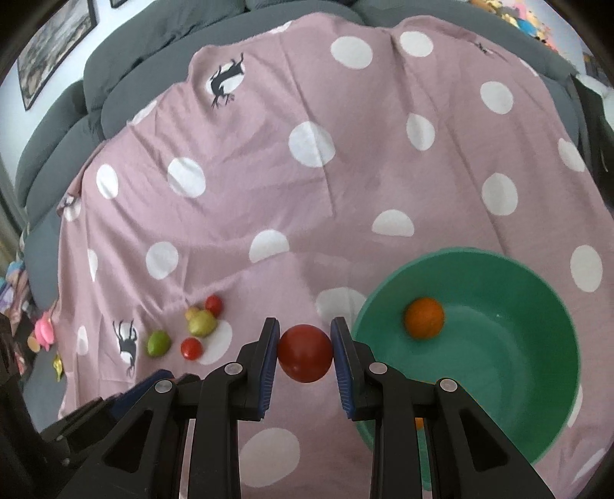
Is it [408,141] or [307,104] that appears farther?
[408,141]

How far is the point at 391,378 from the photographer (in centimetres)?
7.2

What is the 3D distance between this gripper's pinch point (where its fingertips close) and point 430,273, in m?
0.141

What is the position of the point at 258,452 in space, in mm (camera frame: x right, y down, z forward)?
(-46, 182, 169)

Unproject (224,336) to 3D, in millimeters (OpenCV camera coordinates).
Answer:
(-111, 101, 297)

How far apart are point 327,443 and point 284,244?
0.976ft

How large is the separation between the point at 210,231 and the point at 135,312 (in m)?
0.200

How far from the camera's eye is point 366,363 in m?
0.084

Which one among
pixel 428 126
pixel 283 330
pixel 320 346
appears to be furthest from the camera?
pixel 428 126

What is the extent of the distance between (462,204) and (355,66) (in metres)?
0.270

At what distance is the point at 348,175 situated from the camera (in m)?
0.347

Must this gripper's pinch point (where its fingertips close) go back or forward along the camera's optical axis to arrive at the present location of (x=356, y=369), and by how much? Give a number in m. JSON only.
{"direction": "back", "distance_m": 0.050}

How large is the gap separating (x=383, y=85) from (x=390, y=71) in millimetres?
35

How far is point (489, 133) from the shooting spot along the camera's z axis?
0.257 metres

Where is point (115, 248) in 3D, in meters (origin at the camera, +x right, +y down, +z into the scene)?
(-0.359, -0.027, 0.339)

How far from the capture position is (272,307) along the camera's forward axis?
0.990 feet

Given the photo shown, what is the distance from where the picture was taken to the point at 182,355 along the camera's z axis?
0.951 ft

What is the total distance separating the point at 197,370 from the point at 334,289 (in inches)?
8.27

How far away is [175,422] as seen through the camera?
0.185 feet

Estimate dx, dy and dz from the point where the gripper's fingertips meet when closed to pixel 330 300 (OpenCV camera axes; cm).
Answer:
(2.6, 0.6, 13.5)

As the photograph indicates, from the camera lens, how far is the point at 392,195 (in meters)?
0.360

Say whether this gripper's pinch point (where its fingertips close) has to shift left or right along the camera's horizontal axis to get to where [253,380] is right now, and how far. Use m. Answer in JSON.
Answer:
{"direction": "left", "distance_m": 0.020}

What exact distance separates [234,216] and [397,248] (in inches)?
9.93

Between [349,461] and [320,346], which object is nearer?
[320,346]

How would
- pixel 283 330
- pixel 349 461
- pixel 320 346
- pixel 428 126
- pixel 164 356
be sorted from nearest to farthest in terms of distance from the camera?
pixel 320 346, pixel 349 461, pixel 283 330, pixel 164 356, pixel 428 126

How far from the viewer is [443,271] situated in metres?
0.202

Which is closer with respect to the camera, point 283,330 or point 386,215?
point 283,330
